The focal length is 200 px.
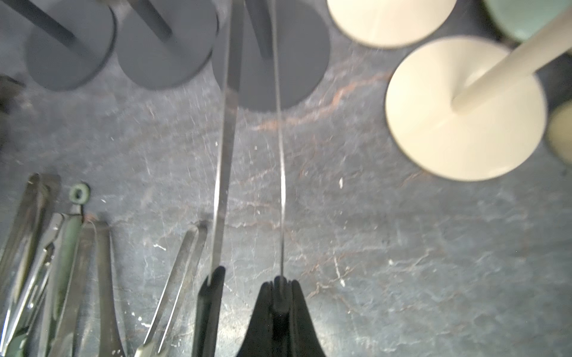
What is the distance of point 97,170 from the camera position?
0.246m

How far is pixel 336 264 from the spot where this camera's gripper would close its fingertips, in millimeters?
117

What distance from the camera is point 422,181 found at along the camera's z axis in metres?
0.196

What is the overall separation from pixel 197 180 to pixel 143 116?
10.8 centimetres

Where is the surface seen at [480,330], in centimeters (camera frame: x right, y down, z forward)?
(17.3, 12.3, 17.2)

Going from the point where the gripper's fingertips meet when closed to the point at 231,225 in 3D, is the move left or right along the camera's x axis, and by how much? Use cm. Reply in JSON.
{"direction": "left", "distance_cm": 5.3}

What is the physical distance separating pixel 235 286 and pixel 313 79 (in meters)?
0.225

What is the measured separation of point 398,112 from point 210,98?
209mm

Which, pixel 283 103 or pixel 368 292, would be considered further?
pixel 283 103

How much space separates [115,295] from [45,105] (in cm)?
26.0

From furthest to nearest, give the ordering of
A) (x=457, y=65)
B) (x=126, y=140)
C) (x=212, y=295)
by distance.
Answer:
(x=126, y=140) → (x=457, y=65) → (x=212, y=295)

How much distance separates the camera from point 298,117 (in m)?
0.223

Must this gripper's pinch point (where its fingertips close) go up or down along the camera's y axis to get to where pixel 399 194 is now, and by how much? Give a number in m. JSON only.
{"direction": "up", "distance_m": 0.035}

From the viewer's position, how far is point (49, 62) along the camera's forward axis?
278 millimetres

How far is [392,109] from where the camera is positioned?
0.206 metres

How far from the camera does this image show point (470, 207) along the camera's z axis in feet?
0.613

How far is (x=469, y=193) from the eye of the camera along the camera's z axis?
7.44 inches

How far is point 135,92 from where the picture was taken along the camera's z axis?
0.256 meters

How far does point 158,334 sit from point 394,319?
0.234 metres

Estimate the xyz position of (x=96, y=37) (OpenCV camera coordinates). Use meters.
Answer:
(-0.251, -0.179, 0.273)

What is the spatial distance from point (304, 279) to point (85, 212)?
0.268 metres

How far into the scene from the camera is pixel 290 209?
20.9 centimetres

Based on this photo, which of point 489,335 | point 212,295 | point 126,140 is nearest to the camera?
point 212,295

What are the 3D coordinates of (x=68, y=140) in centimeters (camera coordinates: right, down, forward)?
(-27.4, -4.4, 25.8)

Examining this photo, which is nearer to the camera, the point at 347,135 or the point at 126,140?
the point at 347,135

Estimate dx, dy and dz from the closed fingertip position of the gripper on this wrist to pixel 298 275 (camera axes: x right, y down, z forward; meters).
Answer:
(0.017, 0.040, 0.103)

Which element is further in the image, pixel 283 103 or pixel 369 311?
pixel 283 103
